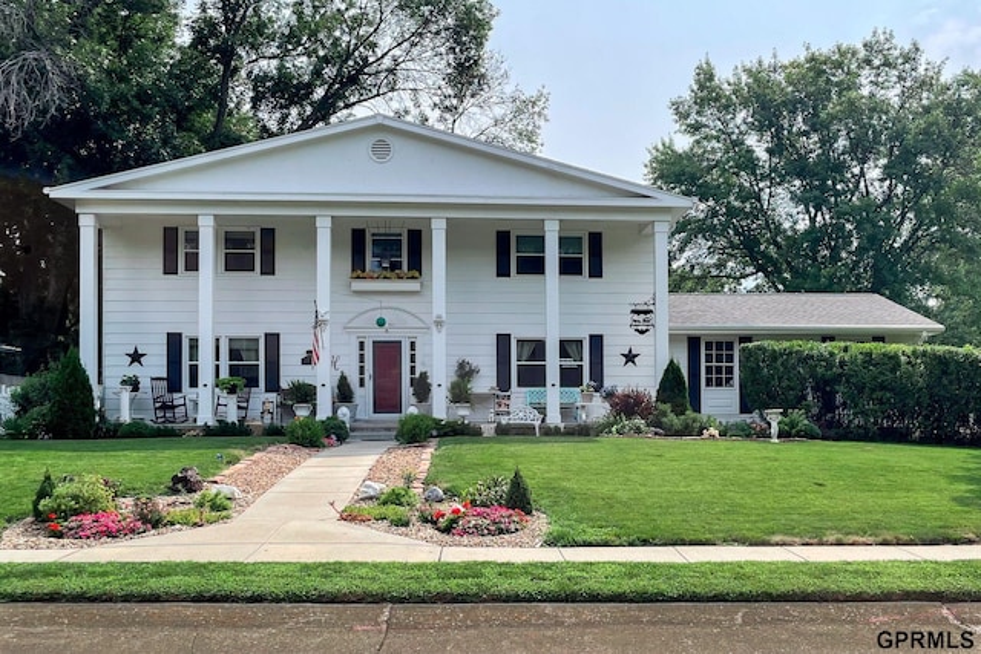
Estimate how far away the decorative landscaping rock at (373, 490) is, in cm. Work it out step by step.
Endpoints: (358, 490), (387, 489)
Actual span ≈ 38.0 cm
Span in the image = √((387 - 358)² + (490 - 489)²) = 29 px
Focal length ≈ 770 px
Depth = focal length × actual span / span in the image = 770 × 38.0 / 29 = 1009.0 cm
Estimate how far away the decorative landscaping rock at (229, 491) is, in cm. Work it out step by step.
Endpoints: (211, 486), (242, 495)
Actual span ≈ 41.3 cm
Span in the image = √((242 - 211)² + (495 - 486)²) = 32 px
Depth = focal length × actual span / span in the image = 770 × 41.3 / 32 = 993.8 cm
